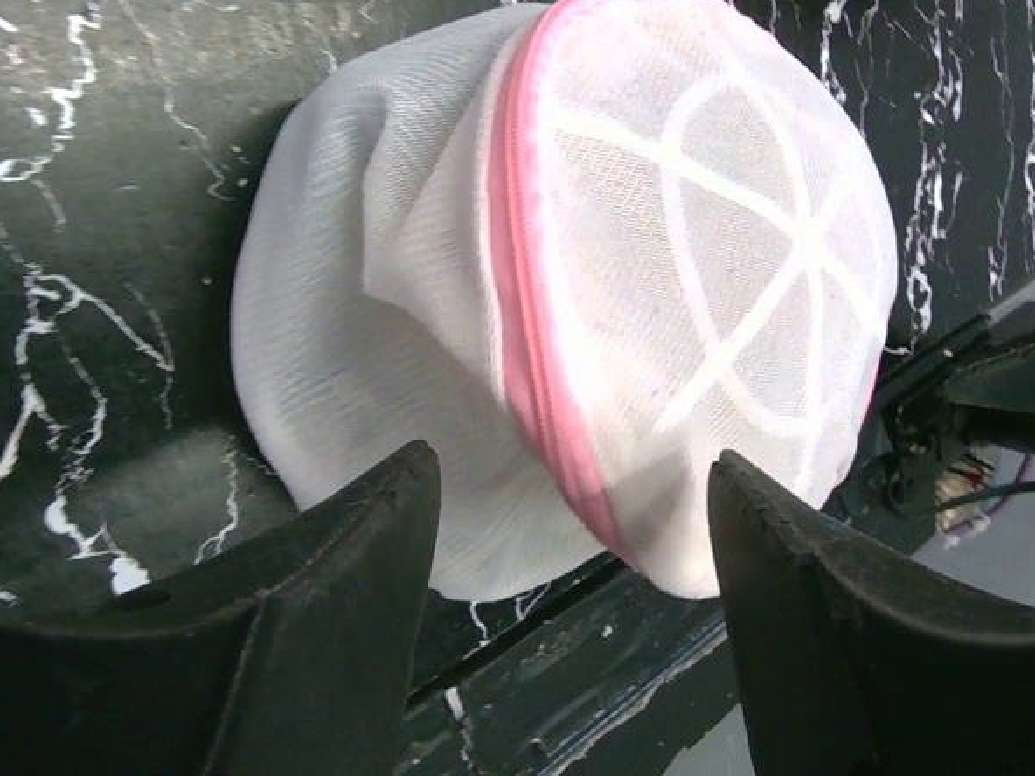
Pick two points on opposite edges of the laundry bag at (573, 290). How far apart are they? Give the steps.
Physical size: about 17.5 cm
Edges: (235, 296), (895, 285)
Apparent size = sqrt((895 - 235)^2 + (296 - 285)^2) = 660 px
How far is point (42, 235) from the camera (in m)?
0.186
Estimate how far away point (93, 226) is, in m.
0.193
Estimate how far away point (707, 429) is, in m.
0.156
